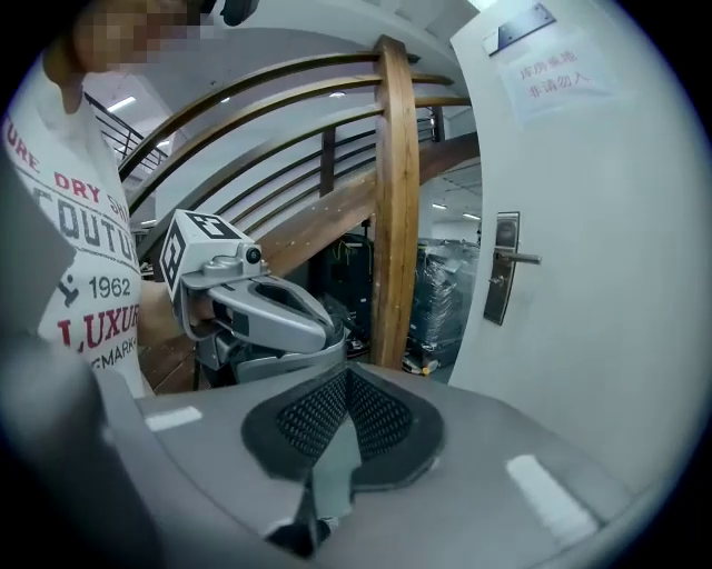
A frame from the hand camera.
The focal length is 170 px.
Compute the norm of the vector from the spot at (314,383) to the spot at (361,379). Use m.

approximately 0.028 meters

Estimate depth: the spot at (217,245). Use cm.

approximately 12.8 centimeters

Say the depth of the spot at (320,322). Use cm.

approximately 12.2 centimeters

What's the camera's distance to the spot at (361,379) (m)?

approximately 0.091 meters

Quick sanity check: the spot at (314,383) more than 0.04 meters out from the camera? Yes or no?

yes

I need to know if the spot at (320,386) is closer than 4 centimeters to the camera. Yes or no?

no

